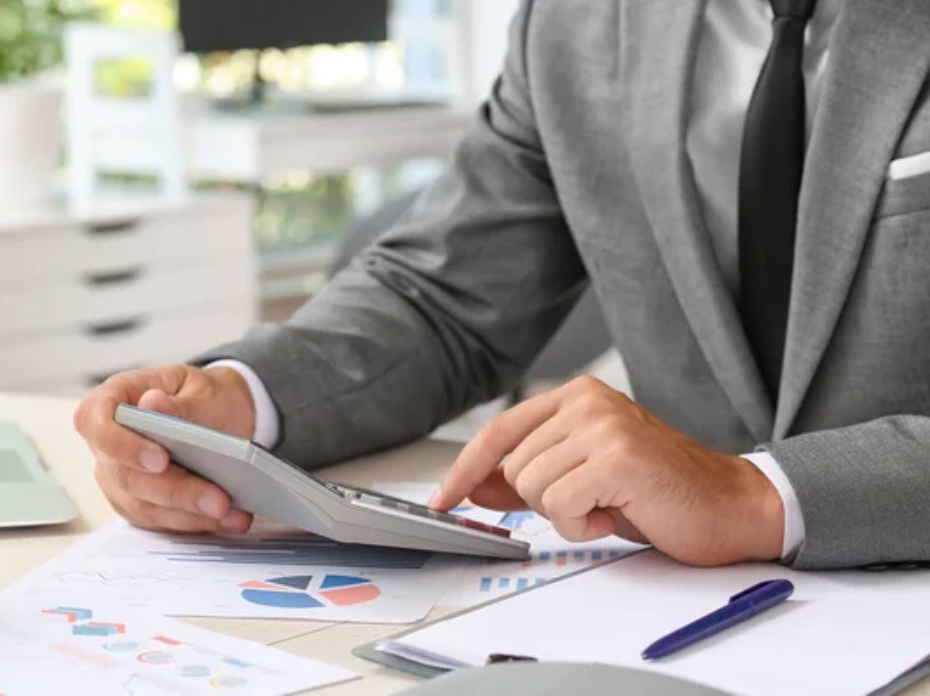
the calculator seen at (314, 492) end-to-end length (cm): 21
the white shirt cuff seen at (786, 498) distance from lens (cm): 124
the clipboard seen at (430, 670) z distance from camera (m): 1.10
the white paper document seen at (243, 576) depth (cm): 124
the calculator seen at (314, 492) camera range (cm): 122
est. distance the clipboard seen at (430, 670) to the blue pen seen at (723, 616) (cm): 13
